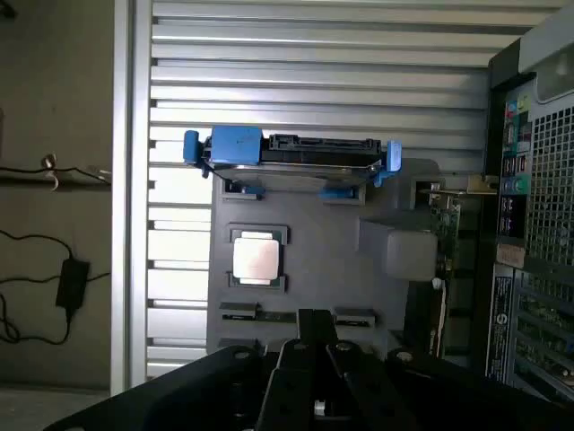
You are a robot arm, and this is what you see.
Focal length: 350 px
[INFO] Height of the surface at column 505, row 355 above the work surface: 2.2 centimeters
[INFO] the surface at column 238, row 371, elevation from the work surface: 25.5 centimeters
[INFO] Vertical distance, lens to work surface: 34.9 centimeters
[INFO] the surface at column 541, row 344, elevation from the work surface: 6.0 centimeters
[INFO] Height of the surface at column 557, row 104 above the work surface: 8.4 centimeters
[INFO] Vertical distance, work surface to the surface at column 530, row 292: 4.2 centimeters
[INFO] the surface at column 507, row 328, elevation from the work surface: 2.1 centimeters
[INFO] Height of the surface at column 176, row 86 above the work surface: 0.0 centimeters
